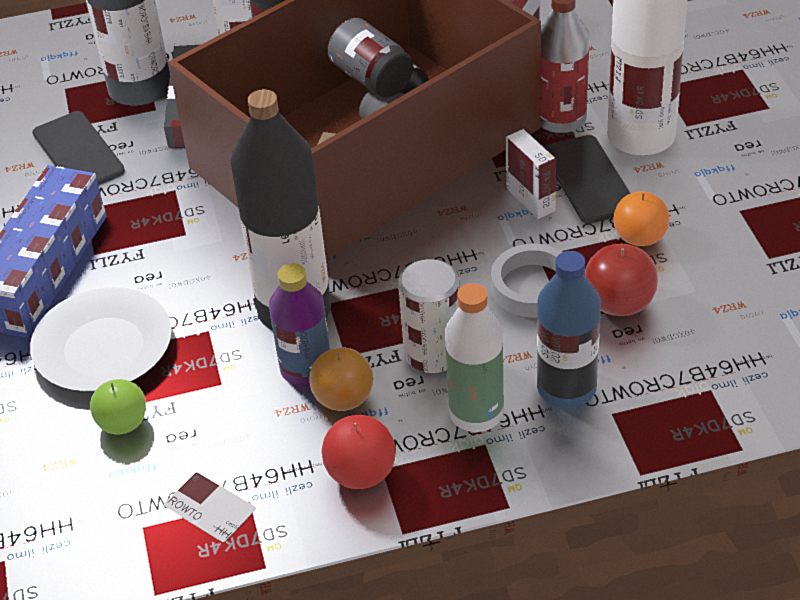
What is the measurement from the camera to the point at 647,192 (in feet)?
6.134

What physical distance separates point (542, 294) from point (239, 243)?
45.7 centimetres

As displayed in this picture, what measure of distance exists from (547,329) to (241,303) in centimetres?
40.5

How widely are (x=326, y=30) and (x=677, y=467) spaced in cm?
77.3

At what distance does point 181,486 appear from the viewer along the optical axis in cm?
167.1

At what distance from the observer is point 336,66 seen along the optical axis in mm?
2109

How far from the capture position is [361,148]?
1832 mm

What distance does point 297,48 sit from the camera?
6.696ft

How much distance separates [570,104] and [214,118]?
459mm

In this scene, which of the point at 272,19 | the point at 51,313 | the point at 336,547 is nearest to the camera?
the point at 336,547

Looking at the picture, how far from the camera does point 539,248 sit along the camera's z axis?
1860mm

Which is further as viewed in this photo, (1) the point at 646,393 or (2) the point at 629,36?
(2) the point at 629,36

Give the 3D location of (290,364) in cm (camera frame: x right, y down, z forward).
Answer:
(-12.1, 7.2, 174.0)

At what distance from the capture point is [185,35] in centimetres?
224.0

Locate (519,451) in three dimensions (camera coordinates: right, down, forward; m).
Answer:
(0.128, 0.162, 1.679)

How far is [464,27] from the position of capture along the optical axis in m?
2.056

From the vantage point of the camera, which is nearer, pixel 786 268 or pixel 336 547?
pixel 336 547
